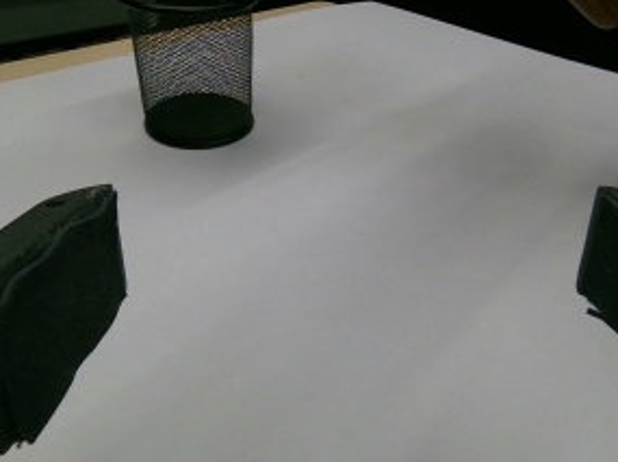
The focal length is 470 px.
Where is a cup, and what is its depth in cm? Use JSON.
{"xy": [187, 9], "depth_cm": 27.4}
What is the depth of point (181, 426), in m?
0.178
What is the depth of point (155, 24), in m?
0.285
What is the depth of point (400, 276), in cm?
25.1
